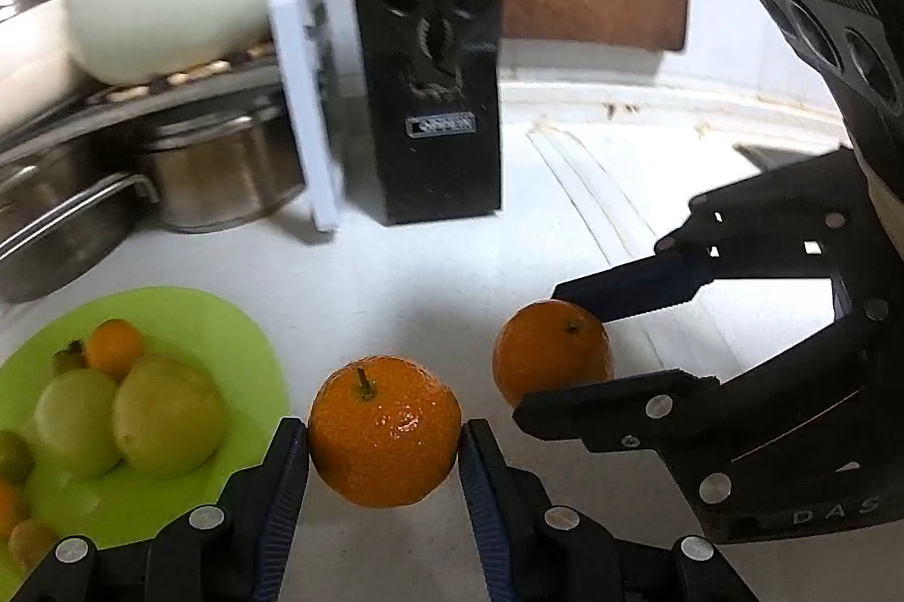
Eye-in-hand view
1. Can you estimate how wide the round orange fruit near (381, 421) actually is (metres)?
0.038
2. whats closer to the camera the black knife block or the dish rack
dish rack
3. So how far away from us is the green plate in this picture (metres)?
0.173
